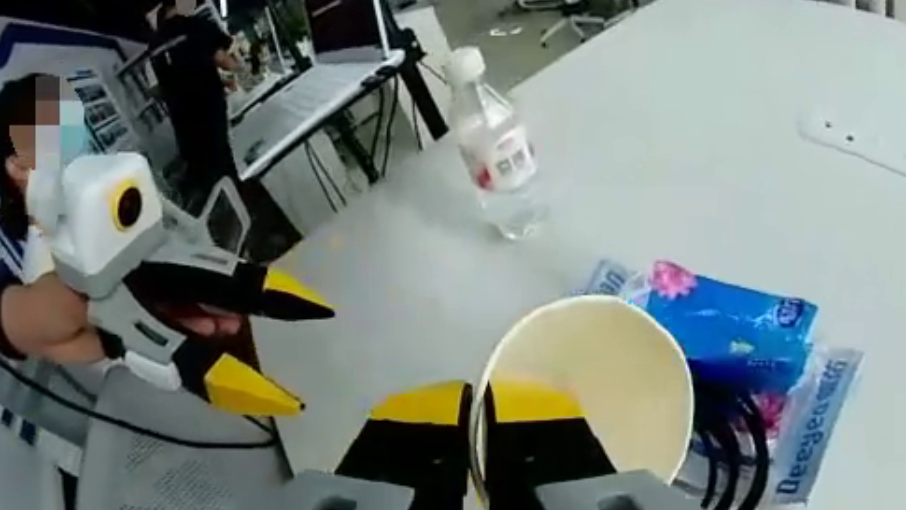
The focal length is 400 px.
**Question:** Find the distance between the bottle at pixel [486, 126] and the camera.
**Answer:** 292 millimeters

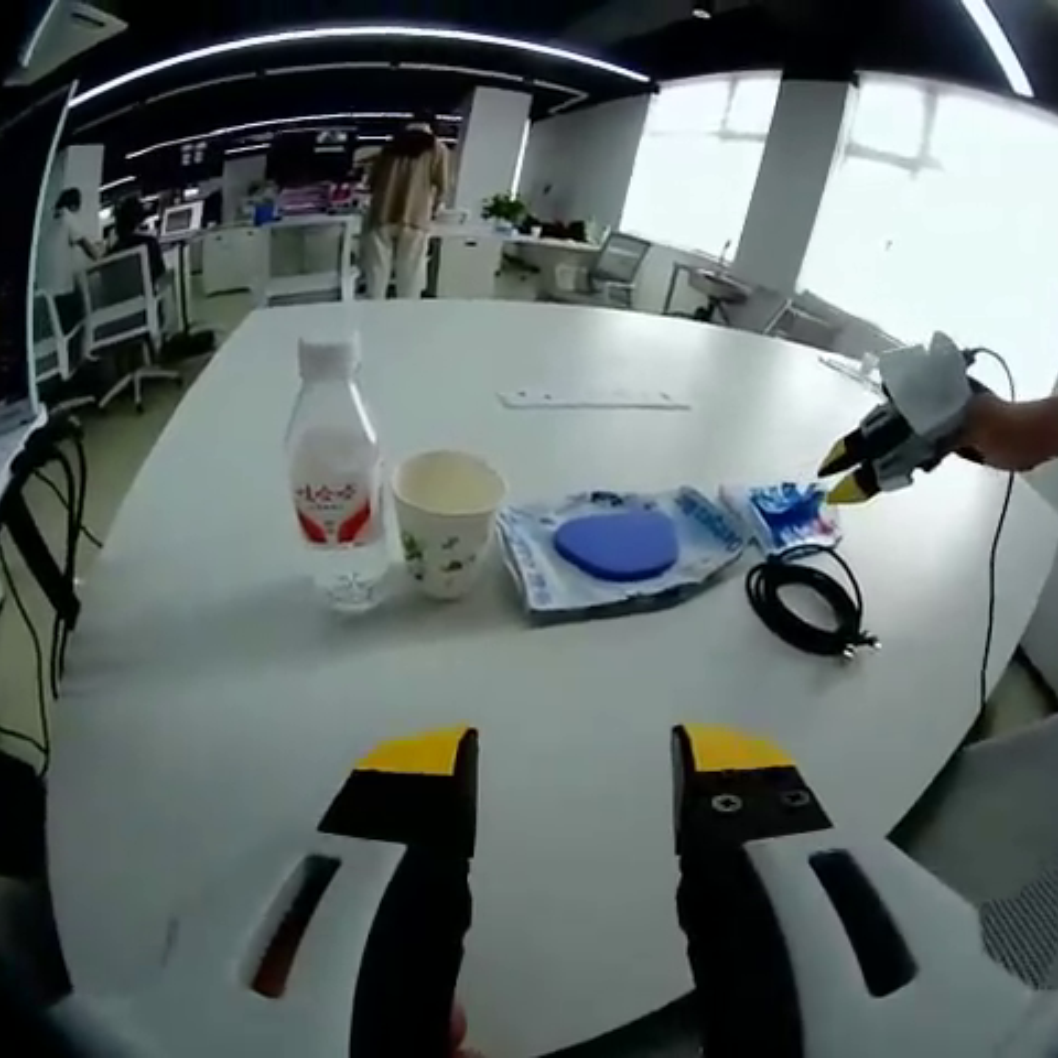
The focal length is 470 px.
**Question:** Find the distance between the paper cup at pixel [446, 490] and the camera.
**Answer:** 306 millimeters

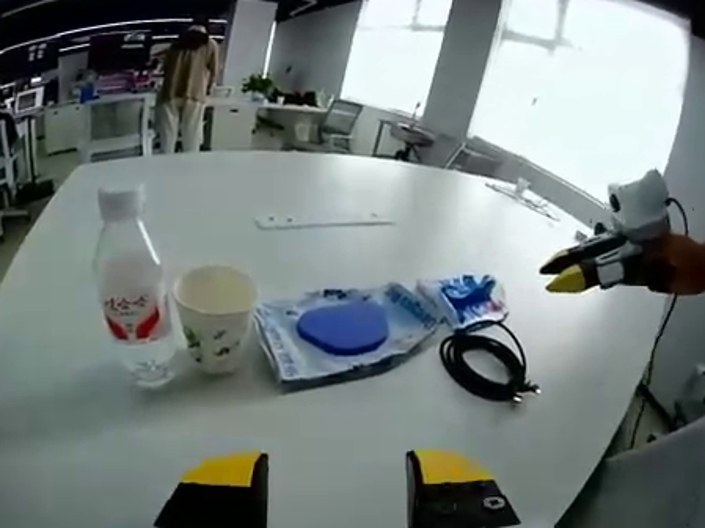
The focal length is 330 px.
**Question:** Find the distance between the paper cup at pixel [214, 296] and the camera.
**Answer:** 288 millimeters

